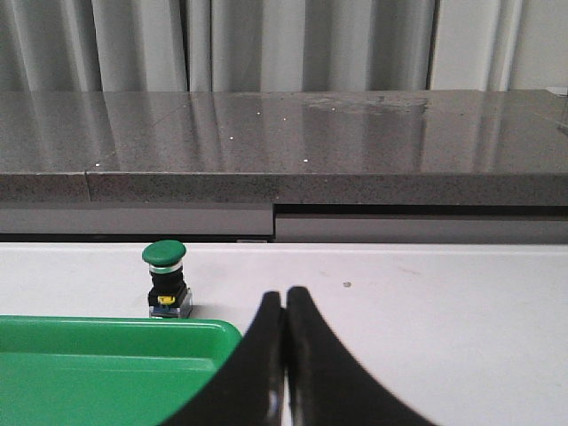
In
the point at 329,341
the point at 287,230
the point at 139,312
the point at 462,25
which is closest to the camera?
the point at 329,341

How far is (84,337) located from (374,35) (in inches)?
32.73

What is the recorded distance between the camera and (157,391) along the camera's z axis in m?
0.34

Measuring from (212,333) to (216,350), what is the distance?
0.01 meters

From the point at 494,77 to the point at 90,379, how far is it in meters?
0.98

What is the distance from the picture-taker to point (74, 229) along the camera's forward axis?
568 mm

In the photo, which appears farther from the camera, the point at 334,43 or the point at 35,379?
the point at 334,43

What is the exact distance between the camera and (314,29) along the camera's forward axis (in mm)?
934

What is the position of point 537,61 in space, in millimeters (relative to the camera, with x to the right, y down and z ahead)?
(557, -307, 959)

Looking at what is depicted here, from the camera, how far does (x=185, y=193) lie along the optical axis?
0.53 m

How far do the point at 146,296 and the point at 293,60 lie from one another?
2.151ft

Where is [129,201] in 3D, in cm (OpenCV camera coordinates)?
(-18.7, -0.1, 53.8)

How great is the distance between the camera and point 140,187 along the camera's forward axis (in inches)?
20.83

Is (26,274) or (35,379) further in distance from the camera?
(26,274)

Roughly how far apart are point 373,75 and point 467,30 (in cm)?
21.3

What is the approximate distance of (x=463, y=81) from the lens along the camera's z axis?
0.99 metres

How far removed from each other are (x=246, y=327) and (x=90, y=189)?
0.27 metres

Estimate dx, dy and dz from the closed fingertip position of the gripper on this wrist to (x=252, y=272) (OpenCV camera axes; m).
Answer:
(-0.036, 0.048, 0.380)

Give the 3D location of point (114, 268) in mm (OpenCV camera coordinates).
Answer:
(-193, 76, 511)

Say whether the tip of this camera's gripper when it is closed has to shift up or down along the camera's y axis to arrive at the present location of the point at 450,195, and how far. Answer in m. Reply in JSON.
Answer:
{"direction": "up", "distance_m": 0.040}

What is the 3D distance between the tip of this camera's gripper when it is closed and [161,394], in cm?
26.7

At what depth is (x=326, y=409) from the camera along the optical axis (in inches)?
2.50

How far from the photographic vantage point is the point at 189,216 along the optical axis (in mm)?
559

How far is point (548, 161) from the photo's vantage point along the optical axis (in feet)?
1.77

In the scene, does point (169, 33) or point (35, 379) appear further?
point (169, 33)

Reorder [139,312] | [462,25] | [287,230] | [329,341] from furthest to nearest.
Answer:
[462,25], [287,230], [139,312], [329,341]

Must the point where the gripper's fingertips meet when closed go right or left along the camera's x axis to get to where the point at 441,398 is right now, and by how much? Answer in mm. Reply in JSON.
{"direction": "right", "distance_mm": 118}
